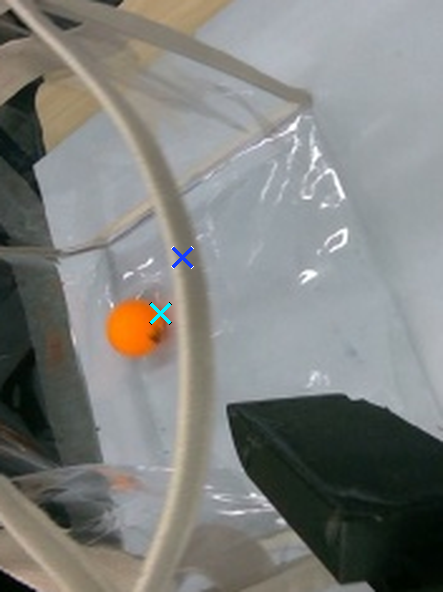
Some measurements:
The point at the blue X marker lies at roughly 13.3 cm from the camera.
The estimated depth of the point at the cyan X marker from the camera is 41.2 cm.
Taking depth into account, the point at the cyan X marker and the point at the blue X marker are 28.2 cm apart.
